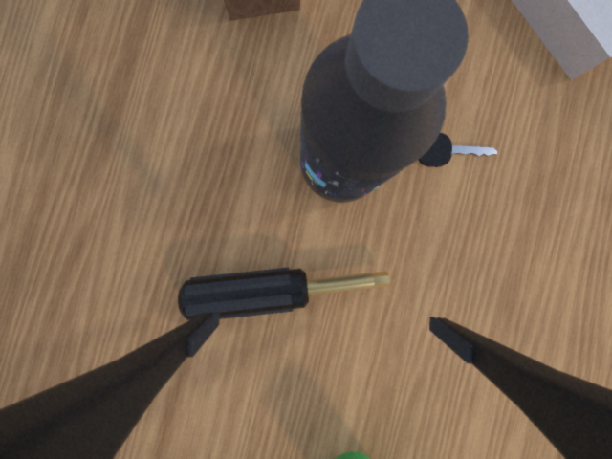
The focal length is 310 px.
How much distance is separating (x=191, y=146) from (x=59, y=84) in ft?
0.312

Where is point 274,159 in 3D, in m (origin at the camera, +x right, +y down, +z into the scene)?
(-0.020, -0.046, 0.203)

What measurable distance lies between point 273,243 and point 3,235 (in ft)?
0.564

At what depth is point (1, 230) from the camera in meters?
0.197

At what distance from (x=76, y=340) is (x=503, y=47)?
342 millimetres

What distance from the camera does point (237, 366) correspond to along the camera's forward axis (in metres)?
0.198

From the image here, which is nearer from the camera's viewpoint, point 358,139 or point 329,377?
point 358,139

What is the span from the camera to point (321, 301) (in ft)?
0.658

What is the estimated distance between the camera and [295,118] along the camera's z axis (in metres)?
0.205

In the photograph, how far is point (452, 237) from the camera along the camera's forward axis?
20.4 cm

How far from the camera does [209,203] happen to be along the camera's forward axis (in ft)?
0.660

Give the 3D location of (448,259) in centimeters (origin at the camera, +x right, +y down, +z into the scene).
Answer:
(9.4, 2.0, 20.4)

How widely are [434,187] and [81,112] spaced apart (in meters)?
0.237

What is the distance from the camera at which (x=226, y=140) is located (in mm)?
203

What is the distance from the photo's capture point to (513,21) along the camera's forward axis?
0.211 meters

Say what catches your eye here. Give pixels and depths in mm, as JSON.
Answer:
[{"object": "screwdriver", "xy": [264, 291], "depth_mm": 176}, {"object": "key", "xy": [448, 149], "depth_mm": 204}, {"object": "bottle", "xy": [379, 95], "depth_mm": 85}]
